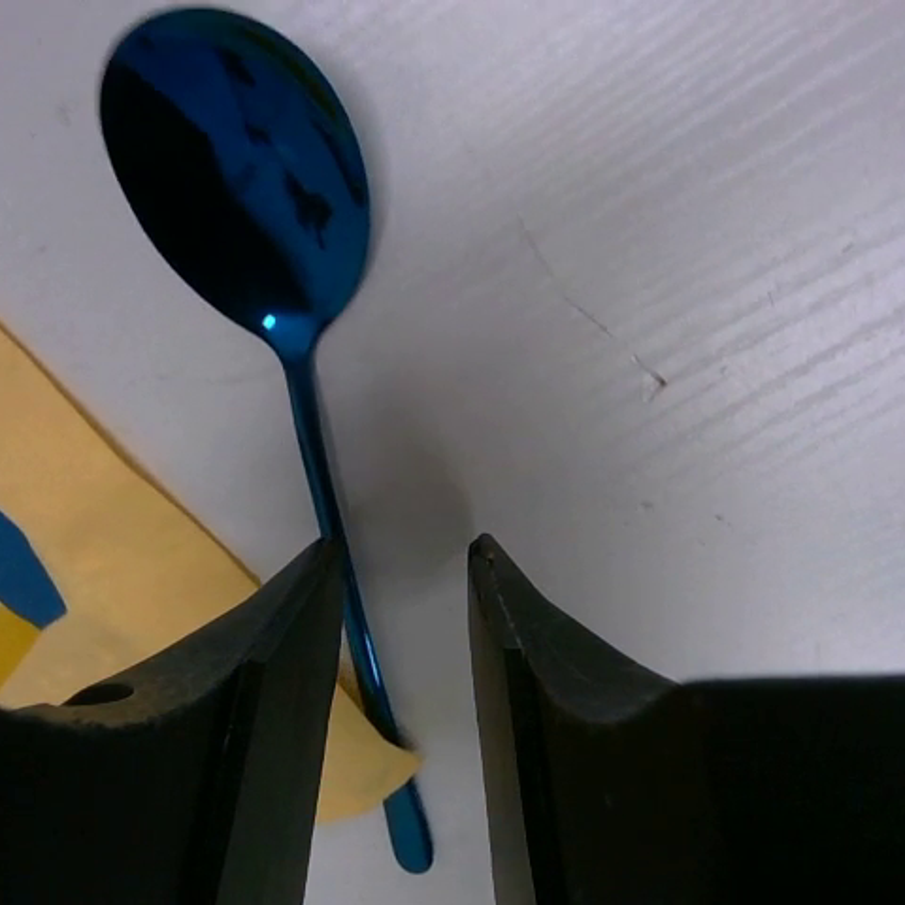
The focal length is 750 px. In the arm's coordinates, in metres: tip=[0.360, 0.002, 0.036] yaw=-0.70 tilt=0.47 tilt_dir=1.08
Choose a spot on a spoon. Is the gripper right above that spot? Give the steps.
Spoon: pixel (230, 142)
Where the gripper would land: (409, 532)
Offset right in the picture ~ -0.023 m
Offset up in the picture ~ 0.076 m
Picture right, in the arm's axes = (cos(yaw), sin(yaw)) = (cos(-0.70), sin(-0.70)) = (0.765, -0.644)
Picture up, in the arm's axes = (-sin(yaw), cos(yaw)) = (0.644, 0.765)
Move = offset right * picture right + offset up * picture up = -0.023 * (0.765, -0.644) + 0.076 * (0.644, 0.765) = (0.031, 0.073) m
Target = tip + move = (0.360, 0.002) + (0.031, 0.073) = (0.391, 0.075) m
Distance to move = sqrt(0.031**2 + 0.073**2) = 0.079 m
Lined up (within 0.02 m)? 0.079 >= 0.02, so no
